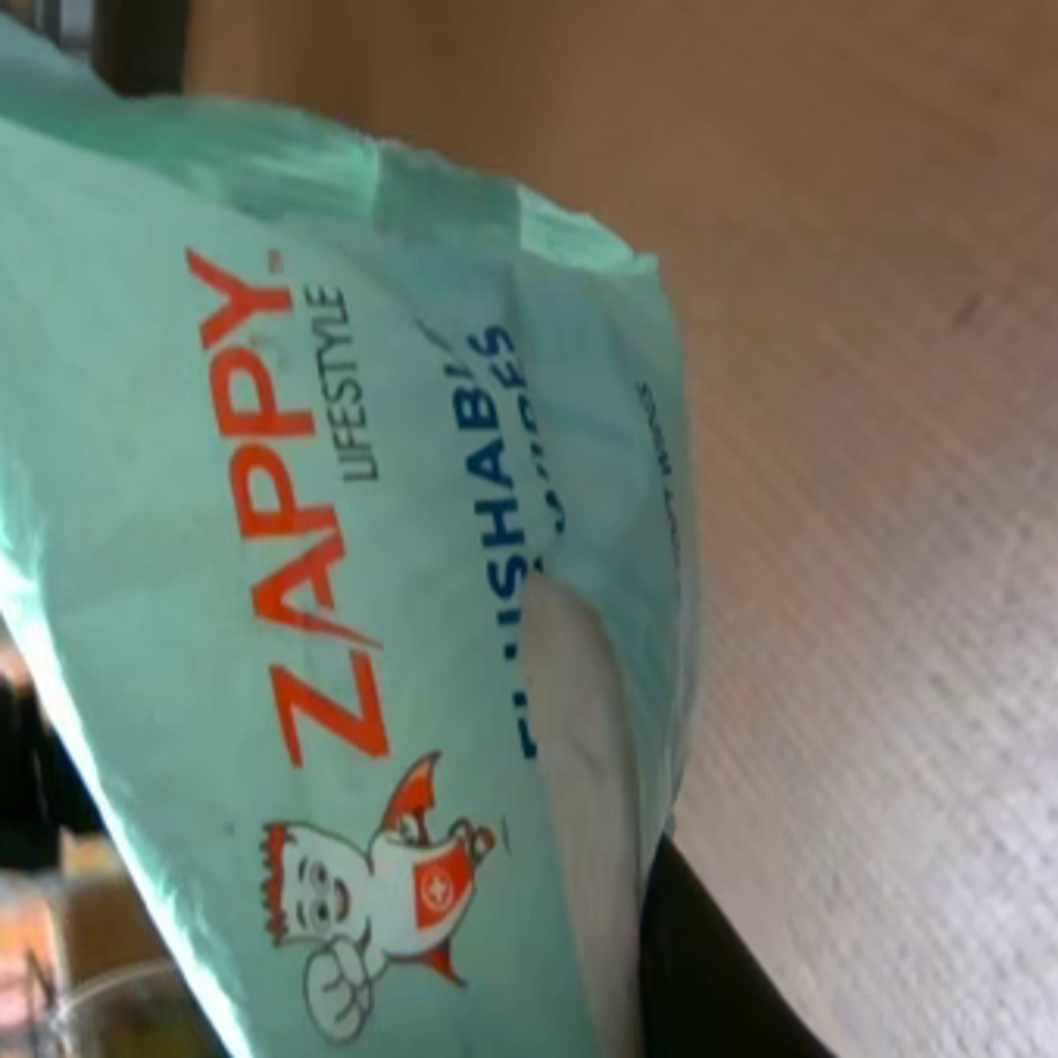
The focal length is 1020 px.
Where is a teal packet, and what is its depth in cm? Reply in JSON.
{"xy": [301, 357], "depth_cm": 7.1}
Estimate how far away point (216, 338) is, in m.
0.070
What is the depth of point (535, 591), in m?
0.072
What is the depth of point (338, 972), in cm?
6.9
